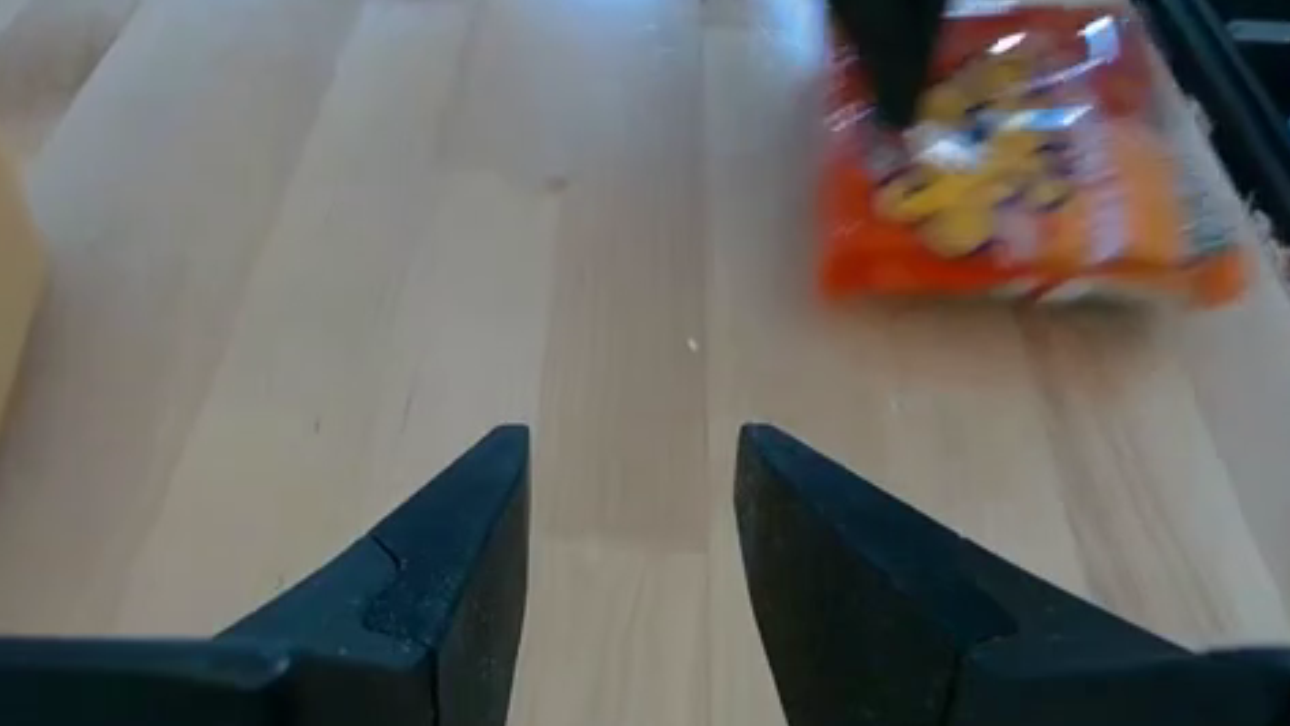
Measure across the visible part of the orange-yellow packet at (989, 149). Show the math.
True size ≈ 10.5 cm
Endpoints: (829, 145), (1183, 156)
Size in the image = √((1183 − 829)² + (156 − 145)²) = 354 px
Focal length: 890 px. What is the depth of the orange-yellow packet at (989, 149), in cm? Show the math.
Depth = focal length × true size / size in the image = 890 × 10.5 / 354 = 26.4 cm
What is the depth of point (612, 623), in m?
0.21
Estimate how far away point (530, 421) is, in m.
0.24
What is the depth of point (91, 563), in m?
0.22
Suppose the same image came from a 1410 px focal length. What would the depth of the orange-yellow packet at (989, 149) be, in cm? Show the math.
Depth = focal length × true size / size in the image = 1410 × 10.5 / 354 = 41.8 cm
